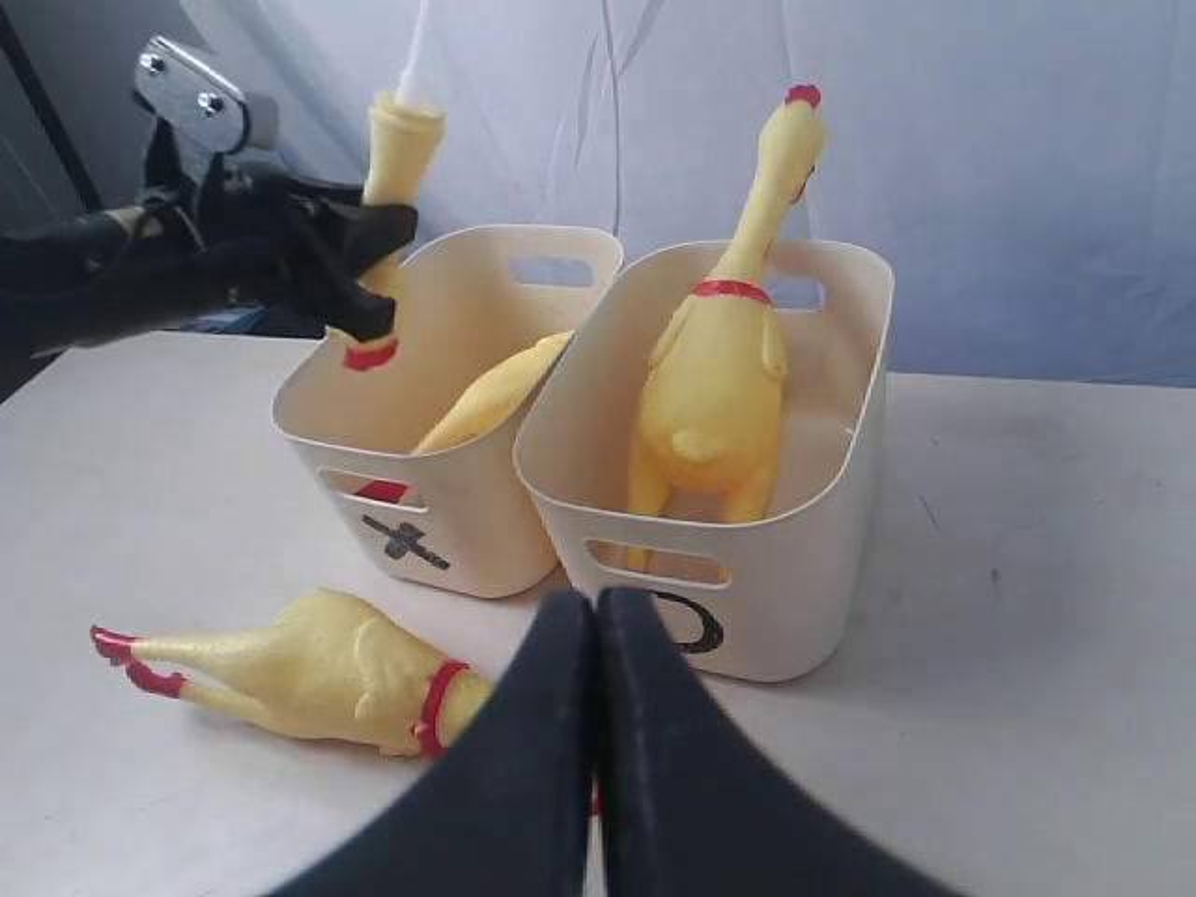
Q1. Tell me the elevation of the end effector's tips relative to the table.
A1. Approx. 0.359m.

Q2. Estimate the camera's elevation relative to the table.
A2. Approx. 0.457m.

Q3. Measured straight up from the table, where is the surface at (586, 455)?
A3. Approx. 0.093m.

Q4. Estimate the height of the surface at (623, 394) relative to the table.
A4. Approx. 0.091m.

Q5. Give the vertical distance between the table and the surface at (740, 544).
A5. Approx. 0.137m.

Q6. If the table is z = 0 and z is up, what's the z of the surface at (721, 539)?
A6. Approx. 0.142m.

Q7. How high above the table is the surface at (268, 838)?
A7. Approx. 0.000m.

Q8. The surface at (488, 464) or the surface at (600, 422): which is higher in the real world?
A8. The surface at (488, 464).

